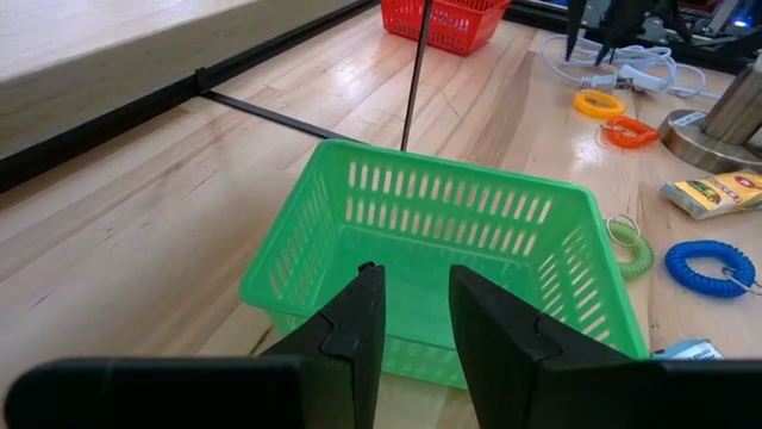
To centre the blue coil in the photo, should the camera be panned right or left?
[a] left [b] right
=> [b]
Viewed in portrait after an anticlockwise quarter-turn, does the blue coil lie toward the top or bottom?
[a] top [b] bottom
=> [a]
In the camera view, which side of the yellow printed packet seen at (x=720, y=194), left or right, faces away from the gripper?
[a] right [b] left
=> [a]
Moving your eyes downward from the top of the picture, which do you hit first: the blue coil or the yellow printed packet seen at (x=720, y=194)?
[a] the yellow printed packet [b] the blue coil
=> [a]
Using screen coordinates where y increases downward, is the dy needed to move a cursor from the blue coil to the yellow printed packet seen at (x=720, y=194) negative or positive?
[a] positive [b] negative
=> [b]
